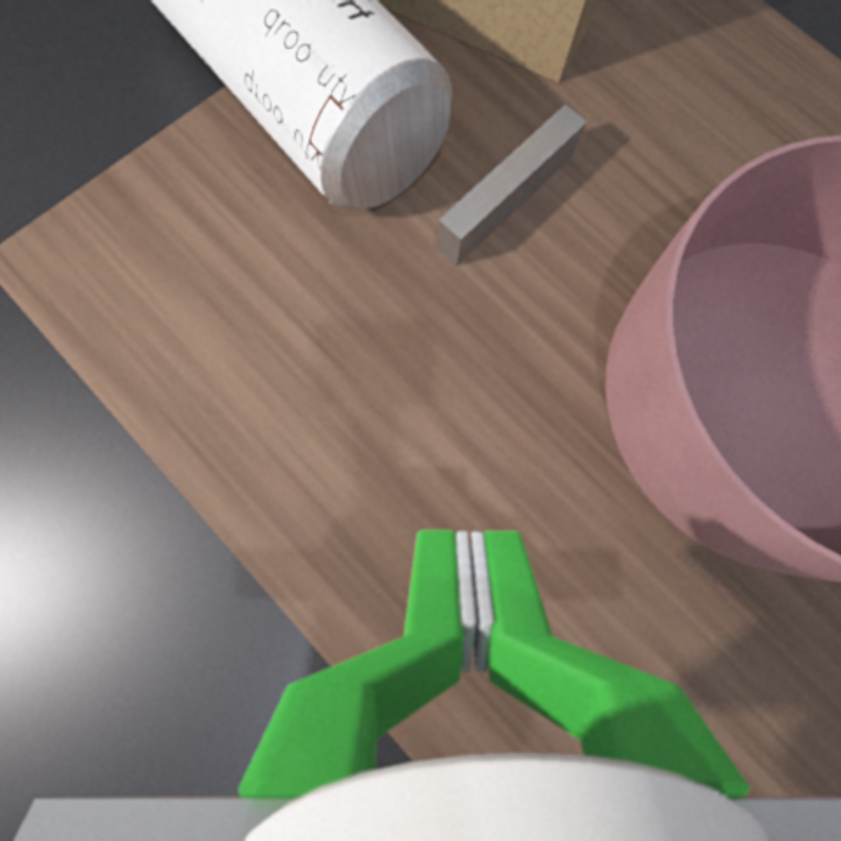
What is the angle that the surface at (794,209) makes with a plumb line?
4 degrees.
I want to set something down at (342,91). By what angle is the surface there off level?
27 degrees.
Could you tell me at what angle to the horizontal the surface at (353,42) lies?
2 degrees.
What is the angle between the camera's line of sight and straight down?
14 degrees.
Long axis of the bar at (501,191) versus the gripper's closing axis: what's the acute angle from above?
47 degrees.
